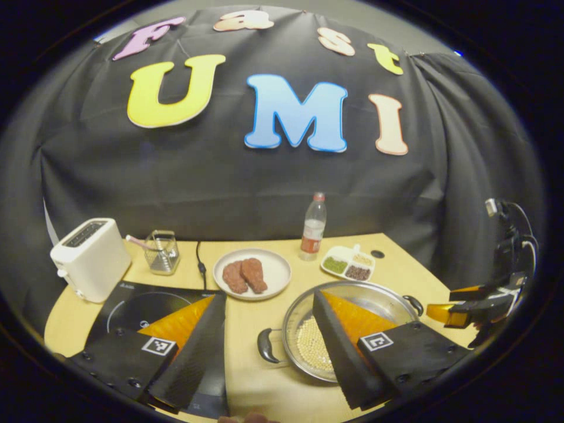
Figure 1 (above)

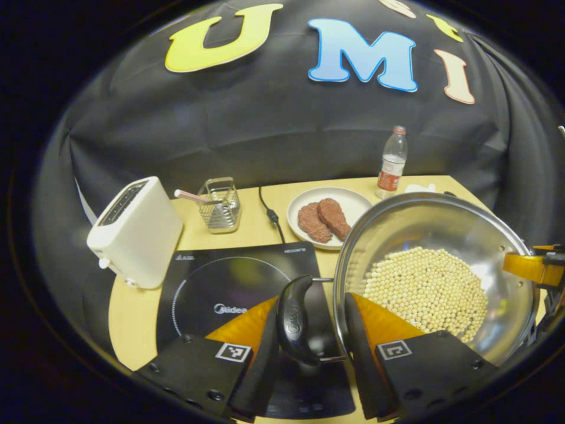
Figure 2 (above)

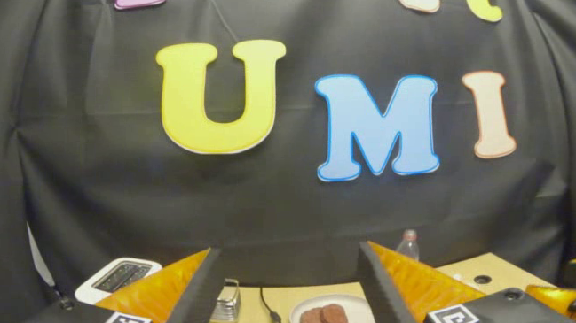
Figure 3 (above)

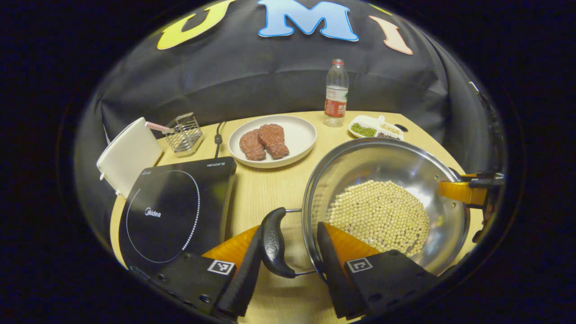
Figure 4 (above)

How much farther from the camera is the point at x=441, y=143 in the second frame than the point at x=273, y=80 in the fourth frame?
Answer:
66 millimetres
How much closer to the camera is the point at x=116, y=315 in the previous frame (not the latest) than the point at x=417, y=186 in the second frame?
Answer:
401 millimetres
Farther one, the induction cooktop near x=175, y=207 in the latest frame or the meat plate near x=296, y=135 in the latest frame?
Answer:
the meat plate
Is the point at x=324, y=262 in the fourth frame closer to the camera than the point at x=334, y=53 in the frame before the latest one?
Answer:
yes
